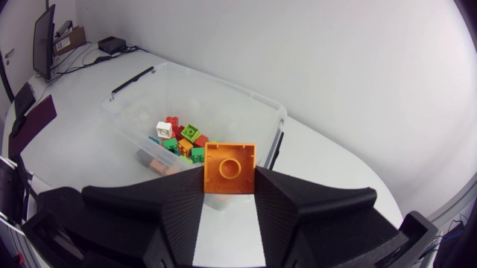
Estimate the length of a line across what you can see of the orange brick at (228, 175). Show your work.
Actual span ≈ 3.0 cm
Edges: (228, 194), (230, 143)
Span in the image = √((230 - 228)² + (194 - 143)²) = 51 px
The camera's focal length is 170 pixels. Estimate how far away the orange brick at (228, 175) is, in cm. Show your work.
Distance = focal length × actual span / span in the image = 170 × 3.0 / 51 = 10.0 cm
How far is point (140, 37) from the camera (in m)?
0.753
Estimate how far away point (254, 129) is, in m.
0.336
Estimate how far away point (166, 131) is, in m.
0.361
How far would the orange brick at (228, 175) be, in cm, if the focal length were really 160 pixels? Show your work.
Distance = focal length × actual span / span in the image = 160 × 3.0 / 51 = 9.4 cm
